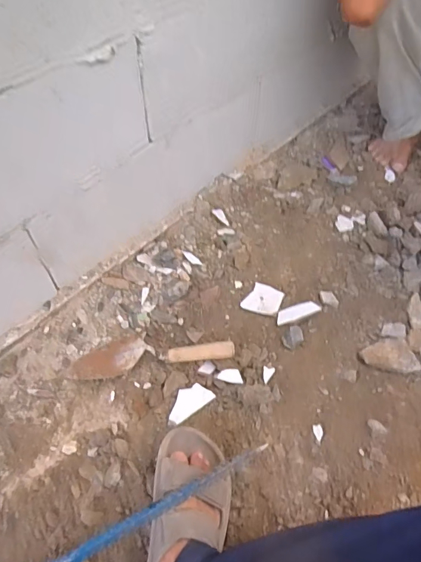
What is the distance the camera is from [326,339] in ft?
2.691

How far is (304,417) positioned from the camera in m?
0.740

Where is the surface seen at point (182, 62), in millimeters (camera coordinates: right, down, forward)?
(-49, -378, 737)

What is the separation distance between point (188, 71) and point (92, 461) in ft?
2.242

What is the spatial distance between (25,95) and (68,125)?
80mm

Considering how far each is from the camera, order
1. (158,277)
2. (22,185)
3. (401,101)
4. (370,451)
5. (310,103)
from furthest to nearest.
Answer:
(310,103), (401,101), (158,277), (370,451), (22,185)

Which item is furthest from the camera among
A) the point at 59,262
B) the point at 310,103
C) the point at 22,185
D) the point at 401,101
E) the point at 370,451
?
the point at 310,103

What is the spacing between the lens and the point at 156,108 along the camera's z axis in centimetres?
75.1

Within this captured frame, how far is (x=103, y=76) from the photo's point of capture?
63.1 centimetres

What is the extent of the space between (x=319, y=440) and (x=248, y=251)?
40.9 centimetres

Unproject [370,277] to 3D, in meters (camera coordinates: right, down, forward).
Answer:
(0.333, -0.007, 0.892)

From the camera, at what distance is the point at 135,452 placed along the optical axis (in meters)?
0.695

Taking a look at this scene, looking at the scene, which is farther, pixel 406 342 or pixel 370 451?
pixel 406 342

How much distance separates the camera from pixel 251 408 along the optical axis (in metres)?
0.734

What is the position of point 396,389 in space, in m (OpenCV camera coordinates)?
(0.332, 0.193, 0.760)

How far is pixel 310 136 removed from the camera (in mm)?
1158

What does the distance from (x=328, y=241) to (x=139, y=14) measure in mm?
577

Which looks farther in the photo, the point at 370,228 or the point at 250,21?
the point at 370,228

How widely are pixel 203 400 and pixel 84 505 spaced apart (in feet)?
0.789

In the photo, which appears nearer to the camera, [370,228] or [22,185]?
[22,185]

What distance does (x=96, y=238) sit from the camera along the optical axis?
0.826 meters

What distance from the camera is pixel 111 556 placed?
61.0 centimetres

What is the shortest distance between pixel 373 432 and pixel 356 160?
68.0cm
